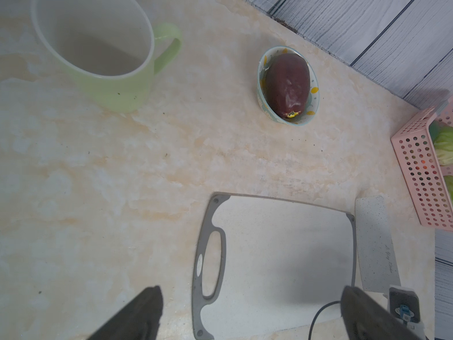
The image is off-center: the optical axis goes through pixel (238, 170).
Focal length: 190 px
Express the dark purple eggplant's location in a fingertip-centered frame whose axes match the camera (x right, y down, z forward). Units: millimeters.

65, -190, 189

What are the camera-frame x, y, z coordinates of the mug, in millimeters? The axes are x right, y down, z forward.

-158, -129, 183

